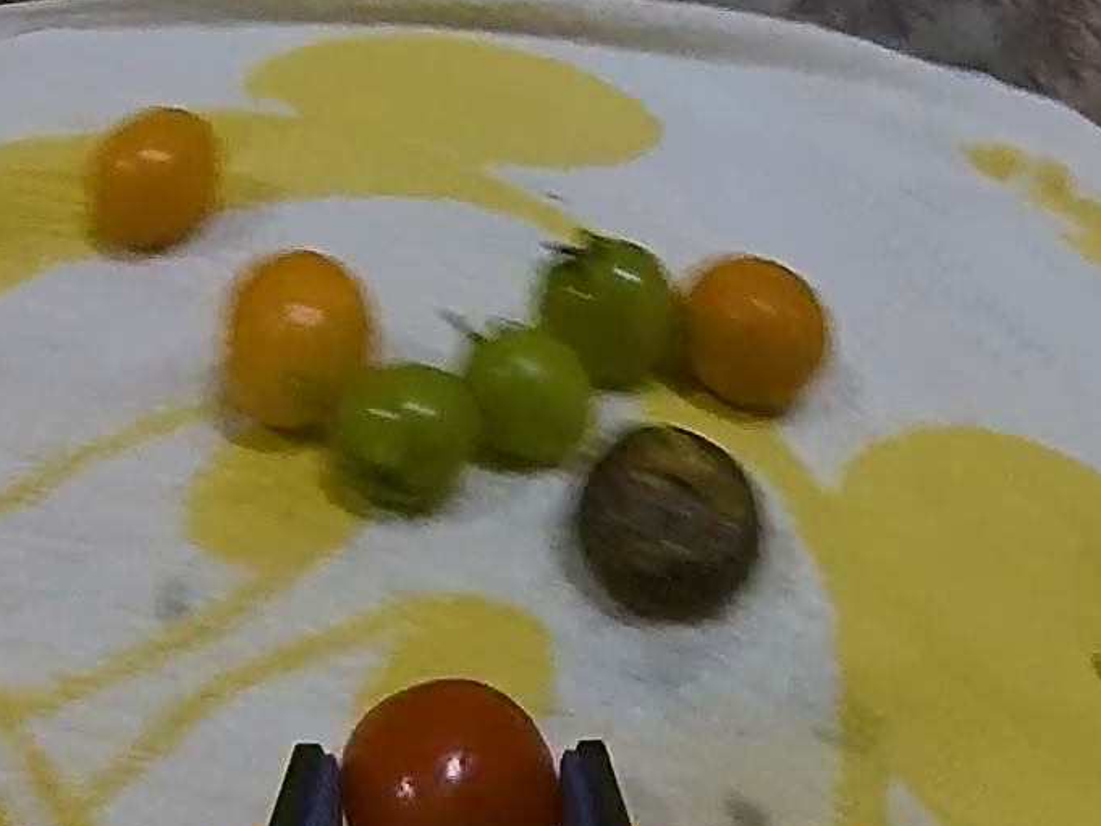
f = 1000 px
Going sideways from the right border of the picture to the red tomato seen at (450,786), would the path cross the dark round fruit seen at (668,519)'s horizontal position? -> yes
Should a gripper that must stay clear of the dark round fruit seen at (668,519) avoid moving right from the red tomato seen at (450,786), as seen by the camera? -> yes
